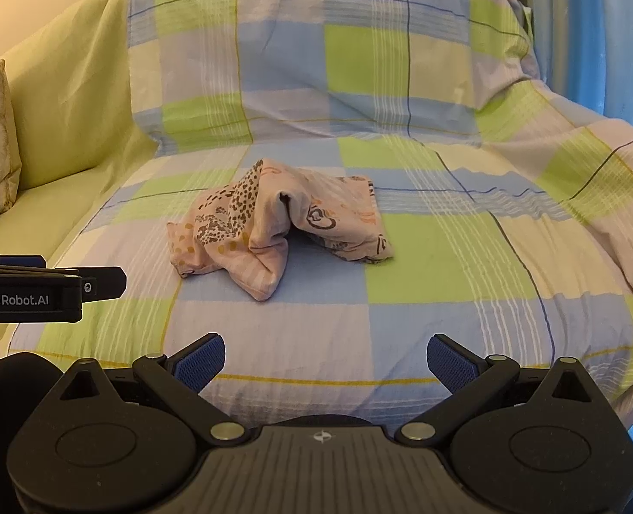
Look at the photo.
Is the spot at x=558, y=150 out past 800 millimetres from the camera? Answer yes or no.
No.
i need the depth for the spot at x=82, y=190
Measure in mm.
560 millimetres.
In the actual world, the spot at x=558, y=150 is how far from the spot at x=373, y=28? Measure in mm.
412 millimetres.
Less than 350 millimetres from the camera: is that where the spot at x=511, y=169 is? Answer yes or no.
No.
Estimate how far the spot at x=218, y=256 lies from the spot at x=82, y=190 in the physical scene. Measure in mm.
521 millimetres.
